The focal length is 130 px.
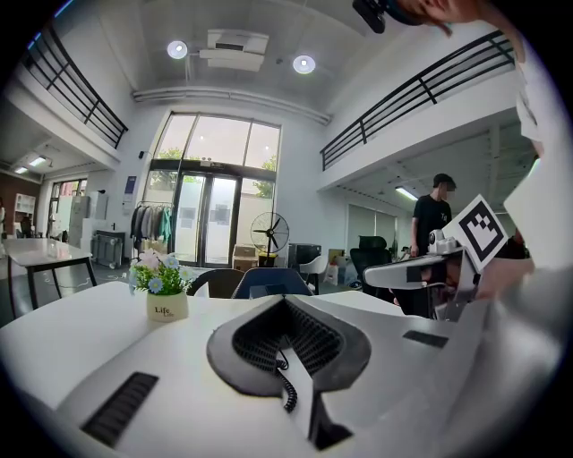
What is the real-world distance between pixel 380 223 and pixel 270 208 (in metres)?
4.342

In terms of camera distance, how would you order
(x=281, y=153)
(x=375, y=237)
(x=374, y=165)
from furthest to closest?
(x=281, y=153) > (x=374, y=165) > (x=375, y=237)

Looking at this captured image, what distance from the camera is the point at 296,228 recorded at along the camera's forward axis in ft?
11.450

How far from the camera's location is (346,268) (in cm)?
334.2

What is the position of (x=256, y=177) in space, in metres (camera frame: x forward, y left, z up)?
(3.502, 0.726, 1.388)

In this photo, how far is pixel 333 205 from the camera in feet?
12.699

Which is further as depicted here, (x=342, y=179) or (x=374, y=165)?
(x=342, y=179)

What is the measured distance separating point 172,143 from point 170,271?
180.00 inches

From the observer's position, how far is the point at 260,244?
8.666 ft

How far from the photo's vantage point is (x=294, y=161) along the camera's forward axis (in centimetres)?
355.3

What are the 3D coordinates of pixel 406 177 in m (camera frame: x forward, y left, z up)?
(2.157, -2.570, 1.071)

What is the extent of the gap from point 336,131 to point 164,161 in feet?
15.797

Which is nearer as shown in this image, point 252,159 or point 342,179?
point 342,179

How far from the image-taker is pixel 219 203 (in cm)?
323.4

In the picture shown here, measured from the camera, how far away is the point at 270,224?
2622 mm

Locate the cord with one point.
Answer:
(286, 387)

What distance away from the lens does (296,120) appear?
3.649m

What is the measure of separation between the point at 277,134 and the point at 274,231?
321.1cm
